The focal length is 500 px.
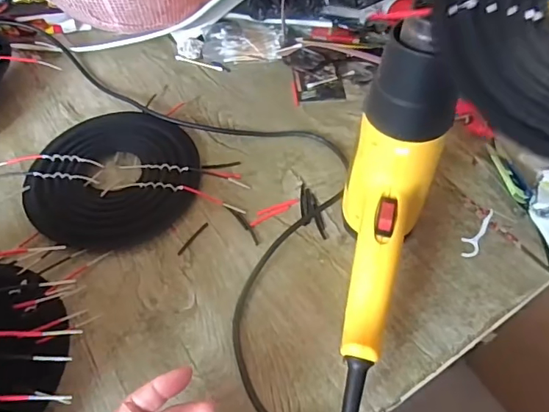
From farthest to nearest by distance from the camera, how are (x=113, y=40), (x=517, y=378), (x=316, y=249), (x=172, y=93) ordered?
(x=517, y=378), (x=113, y=40), (x=172, y=93), (x=316, y=249)

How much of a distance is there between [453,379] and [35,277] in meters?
0.92

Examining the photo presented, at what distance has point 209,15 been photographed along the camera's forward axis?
676mm

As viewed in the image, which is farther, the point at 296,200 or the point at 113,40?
the point at 113,40

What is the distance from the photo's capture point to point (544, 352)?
2.905ft

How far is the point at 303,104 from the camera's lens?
0.62 meters

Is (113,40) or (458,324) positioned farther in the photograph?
(113,40)

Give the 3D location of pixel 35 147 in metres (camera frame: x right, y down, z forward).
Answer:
(-0.279, -0.069, 0.569)

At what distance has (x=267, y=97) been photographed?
24.57 inches

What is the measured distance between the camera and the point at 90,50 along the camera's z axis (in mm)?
674

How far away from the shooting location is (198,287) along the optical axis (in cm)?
46.6

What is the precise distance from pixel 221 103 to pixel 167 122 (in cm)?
7.5

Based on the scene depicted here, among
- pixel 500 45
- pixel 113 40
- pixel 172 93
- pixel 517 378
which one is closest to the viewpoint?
pixel 500 45

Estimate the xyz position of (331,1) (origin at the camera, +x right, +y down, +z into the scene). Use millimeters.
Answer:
(71, -255, 607)

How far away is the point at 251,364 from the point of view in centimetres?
42.3

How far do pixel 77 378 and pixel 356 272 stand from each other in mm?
243

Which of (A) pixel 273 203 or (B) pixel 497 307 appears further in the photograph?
(A) pixel 273 203

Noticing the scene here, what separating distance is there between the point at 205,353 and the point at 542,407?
79.0 cm

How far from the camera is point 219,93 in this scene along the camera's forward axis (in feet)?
2.05

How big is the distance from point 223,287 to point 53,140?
0.908ft

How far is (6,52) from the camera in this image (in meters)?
0.61

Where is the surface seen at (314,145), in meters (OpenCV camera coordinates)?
(0.046, -0.071, 0.572)

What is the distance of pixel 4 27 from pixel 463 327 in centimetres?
69.3
